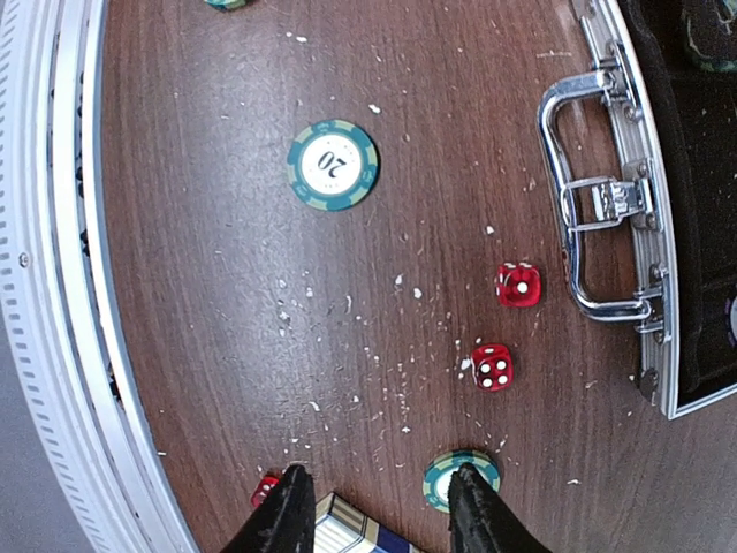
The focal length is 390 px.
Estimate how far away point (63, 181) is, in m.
0.18
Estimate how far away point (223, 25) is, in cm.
15.9
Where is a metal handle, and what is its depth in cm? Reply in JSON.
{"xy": [597, 83], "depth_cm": 12.5}
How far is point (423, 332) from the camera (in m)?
0.17
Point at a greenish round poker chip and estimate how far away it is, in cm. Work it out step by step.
Position in the image: (334, 158)
Endpoints: (288, 164), (378, 164)
Span in pixels = 378 - 288 = 90 px
True span ≈ 4.0 cm
Depth = focal length · true span / span in pixels = 390 · 4.0 / 90 = 17.3 cm
